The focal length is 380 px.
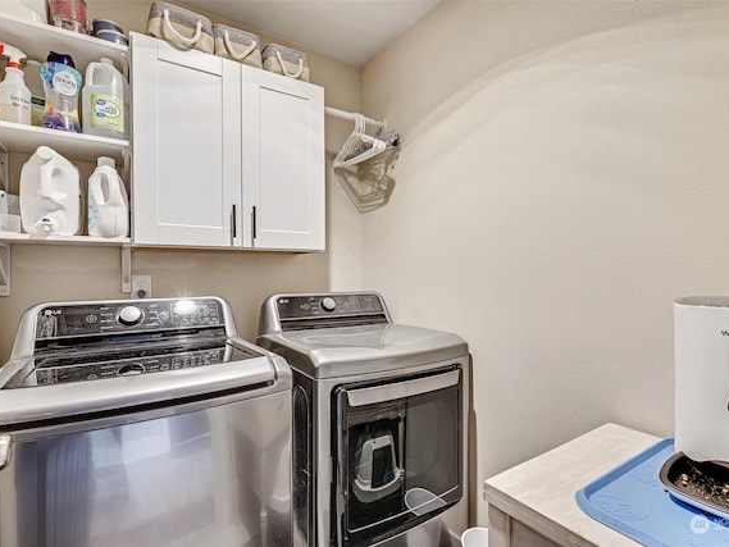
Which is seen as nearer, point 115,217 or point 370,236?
point 115,217

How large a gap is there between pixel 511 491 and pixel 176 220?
4.99ft

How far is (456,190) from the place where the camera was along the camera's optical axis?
1806 millimetres

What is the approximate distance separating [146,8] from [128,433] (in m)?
1.93

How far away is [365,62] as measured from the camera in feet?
8.08

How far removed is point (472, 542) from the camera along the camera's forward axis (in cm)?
158

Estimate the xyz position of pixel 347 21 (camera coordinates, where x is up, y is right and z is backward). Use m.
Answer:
(1.36, -0.09, -2.06)

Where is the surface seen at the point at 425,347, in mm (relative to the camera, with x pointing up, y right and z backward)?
(-298, 249, -1526)

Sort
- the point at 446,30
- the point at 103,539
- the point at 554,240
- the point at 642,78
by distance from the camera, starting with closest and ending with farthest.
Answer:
the point at 103,539
the point at 642,78
the point at 554,240
the point at 446,30

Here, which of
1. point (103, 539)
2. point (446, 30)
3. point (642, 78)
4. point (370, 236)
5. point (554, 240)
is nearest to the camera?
point (103, 539)

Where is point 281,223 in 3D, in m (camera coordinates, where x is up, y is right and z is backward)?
(0.25, -0.41, -1.89)

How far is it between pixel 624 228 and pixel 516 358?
0.63 meters

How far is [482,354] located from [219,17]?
217cm

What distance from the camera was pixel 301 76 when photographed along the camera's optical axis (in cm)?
197

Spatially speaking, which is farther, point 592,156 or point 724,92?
point 592,156

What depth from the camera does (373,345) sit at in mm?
1515

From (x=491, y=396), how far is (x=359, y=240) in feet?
4.26

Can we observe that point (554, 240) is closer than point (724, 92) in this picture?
No

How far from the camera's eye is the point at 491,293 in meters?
1.65

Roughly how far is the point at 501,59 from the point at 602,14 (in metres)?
0.41

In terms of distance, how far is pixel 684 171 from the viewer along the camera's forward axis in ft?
3.48

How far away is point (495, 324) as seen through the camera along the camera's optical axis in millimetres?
1624

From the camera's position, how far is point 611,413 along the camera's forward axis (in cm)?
121
